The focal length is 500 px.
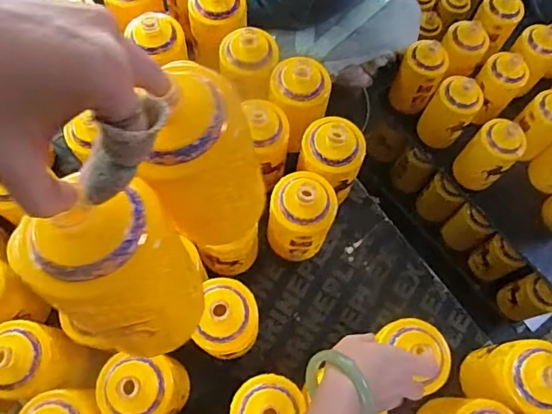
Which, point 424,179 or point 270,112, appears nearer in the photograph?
point 270,112

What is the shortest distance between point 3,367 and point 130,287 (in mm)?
365

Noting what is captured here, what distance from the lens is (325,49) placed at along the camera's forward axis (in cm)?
102.0

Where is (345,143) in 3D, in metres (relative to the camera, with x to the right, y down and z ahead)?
(0.091, -0.084, 0.660)

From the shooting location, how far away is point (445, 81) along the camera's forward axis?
3.315ft

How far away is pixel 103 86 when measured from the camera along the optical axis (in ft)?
0.687

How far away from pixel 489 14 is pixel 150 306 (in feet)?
3.524

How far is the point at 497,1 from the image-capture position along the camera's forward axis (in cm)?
109.0

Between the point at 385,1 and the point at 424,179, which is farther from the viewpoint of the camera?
the point at 424,179

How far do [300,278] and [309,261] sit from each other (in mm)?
30

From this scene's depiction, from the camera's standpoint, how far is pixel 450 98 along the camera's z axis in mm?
983

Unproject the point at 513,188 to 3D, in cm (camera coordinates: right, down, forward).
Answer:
(53.7, -4.1, 113.0)

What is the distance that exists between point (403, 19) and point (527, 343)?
739 mm

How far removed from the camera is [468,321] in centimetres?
77.0

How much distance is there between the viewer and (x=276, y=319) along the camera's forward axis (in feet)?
2.487

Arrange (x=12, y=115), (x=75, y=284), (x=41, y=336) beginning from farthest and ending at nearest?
1. (x=41, y=336)
2. (x=75, y=284)
3. (x=12, y=115)

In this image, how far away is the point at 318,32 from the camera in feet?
3.390

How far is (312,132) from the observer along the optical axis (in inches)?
27.22

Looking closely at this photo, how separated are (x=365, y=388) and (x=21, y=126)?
0.357m

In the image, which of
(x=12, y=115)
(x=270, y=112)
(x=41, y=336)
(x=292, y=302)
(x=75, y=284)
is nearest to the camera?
(x=12, y=115)

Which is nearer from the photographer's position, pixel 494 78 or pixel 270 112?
pixel 270 112

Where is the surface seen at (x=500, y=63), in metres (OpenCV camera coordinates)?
(0.462, -0.295, 1.027)

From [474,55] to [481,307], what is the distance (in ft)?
1.985
